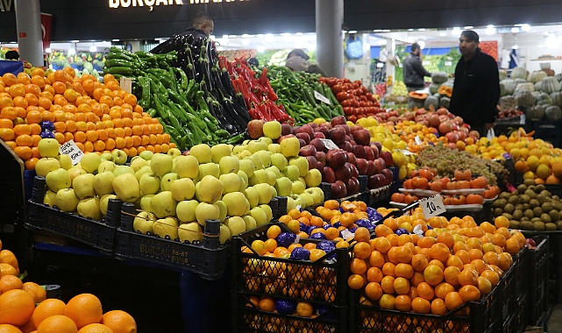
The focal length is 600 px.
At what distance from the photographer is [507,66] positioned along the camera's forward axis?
15297 mm

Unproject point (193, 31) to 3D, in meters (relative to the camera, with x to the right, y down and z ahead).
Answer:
(-1.05, -1.63, 7.18)

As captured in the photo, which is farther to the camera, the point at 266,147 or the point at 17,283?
the point at 266,147

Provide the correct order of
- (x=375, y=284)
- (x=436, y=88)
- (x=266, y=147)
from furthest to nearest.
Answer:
1. (x=436, y=88)
2. (x=266, y=147)
3. (x=375, y=284)

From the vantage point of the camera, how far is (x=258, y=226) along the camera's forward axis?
3.18 metres

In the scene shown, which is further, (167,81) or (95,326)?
(167,81)

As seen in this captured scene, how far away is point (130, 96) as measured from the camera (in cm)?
486

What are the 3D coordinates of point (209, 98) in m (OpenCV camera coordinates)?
(-0.67, -0.64, 5.65)

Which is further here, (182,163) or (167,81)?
(167,81)

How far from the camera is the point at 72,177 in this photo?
3.53 m

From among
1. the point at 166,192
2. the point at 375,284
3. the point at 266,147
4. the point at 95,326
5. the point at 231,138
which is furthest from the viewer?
the point at 231,138

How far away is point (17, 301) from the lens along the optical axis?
5.60 feet

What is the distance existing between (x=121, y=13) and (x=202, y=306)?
33.3 feet

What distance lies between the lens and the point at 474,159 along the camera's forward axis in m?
5.54

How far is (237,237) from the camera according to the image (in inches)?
112

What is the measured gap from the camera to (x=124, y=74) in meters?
5.48

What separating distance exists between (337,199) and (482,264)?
1.69 m

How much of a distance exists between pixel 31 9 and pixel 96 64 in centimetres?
208

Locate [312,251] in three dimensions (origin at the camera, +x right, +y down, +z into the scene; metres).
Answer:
(0.15, 0.39, 2.75)

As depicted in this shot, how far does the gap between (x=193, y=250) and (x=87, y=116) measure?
6.26 feet

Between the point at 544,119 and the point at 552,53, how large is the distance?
7.31 metres

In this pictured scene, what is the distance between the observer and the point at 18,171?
372 centimetres

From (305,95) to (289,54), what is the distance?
2.98 meters
